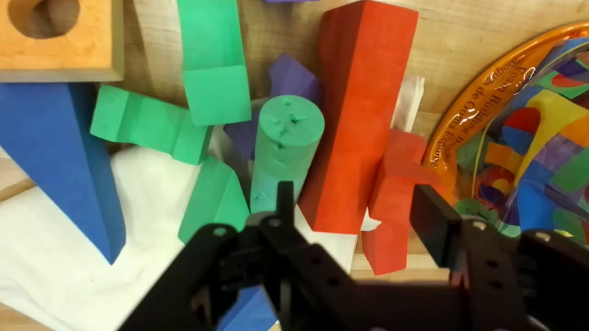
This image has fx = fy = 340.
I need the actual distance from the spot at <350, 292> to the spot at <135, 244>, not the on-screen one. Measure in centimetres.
about 26.7 cm
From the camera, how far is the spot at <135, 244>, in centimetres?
about 29.7 cm
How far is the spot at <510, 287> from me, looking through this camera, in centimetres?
about 8.5 cm
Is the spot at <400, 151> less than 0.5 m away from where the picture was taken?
yes
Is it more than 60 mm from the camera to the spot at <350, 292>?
yes
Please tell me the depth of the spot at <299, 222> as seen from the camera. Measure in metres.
about 0.301 m
